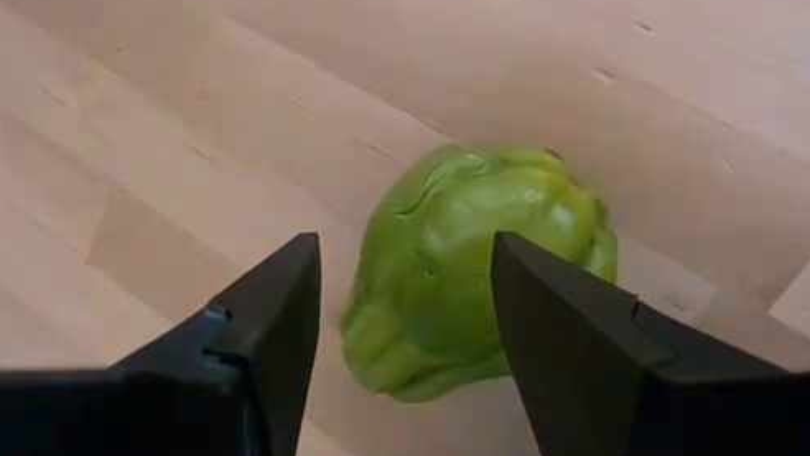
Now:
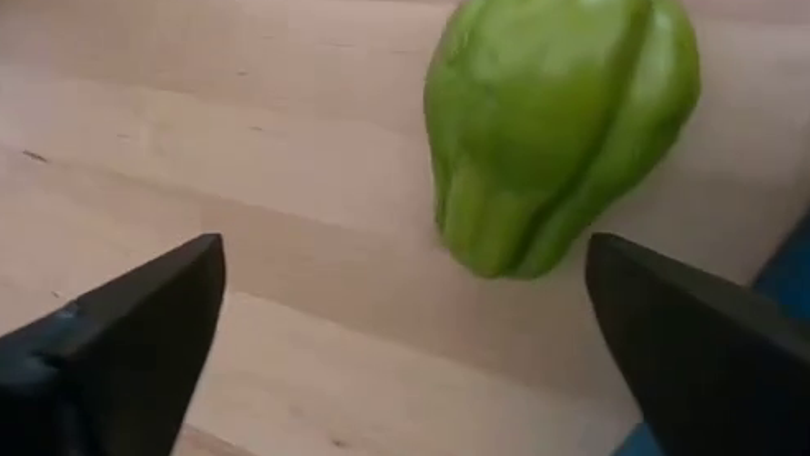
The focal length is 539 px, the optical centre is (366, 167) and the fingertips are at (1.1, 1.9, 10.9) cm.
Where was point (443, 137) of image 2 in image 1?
[375, 265]
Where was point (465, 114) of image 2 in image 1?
[402, 266]
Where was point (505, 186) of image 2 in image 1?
[413, 340]
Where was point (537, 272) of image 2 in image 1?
[411, 400]
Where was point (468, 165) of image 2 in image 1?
[388, 306]
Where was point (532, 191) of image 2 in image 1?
[434, 355]
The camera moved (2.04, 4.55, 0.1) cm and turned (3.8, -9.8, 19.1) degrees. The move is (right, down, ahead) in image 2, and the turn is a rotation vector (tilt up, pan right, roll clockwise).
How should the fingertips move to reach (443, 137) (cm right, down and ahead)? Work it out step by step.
In image 1: (375, 265)
Lens distortion: small
With the camera's turn undone = (375, 265) rotated by (-3.8, 9.8, -19.1) degrees = (507, 280)
Disparity in y = 280 - 137 = 143 px
Pixels from centre = 280 - 167 = 113 px
Depth = (focal length * move down - pixels from centre * move ahead) / disparity = (539 * 4.55 - 113 * 0.1) / 143 = (2452.45 - 11.3) / 143 = 2441.15 / 143 = 17.1 cm
Right of the camera = (x - centre x) * depth / focal length = (443 - 366) * 17.1 / 539 = 2.4 cm
Down from the camera = (y - centre y) * depth / focal length = (137 - 167) * 17.1 / 539 = -1.0 cm
Offset = (right, down, depth) - fingertips = (2.4, -1.0, 17.1) - (1.1, 1.9, 10.9) = (1.3, -2.9, 6.2) cm
Between the fingers? no
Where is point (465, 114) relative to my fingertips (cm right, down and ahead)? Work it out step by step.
In image 1: (402, 266)
Lens distortion: small
With the camera's turn undone = (402, 266) rotated by (-3.8, 9.8, -19.1) degrees = (534, 273)
Disparity in y = 273 - 114 = 159 px
Pixels from centre = 273 - 167 = 106 px
Depth = (focal length * move down - pixels from centre * move ahead) / disparity = (539 * 4.55 - 106 * 0.1) / 159 = (2452.45 - 10.6) / 159 = 2441.85 / 159 = 15.4 cm
Right of the camera = (x - centre x) * depth / focal length = (465 - 366) * 15.4 / 539 = 2.8 cm
Down from the camera = (y - centre y) * depth / focal length = (114 - 167) * 15.4 / 539 = -1.5 cm
Offset = (right, down, depth) - fingertips = (2.8, -1.5, 15.4) - (1.1, 1.9, 10.9) = (1.7, -3.4, 4.5) cm
Between the fingers? no
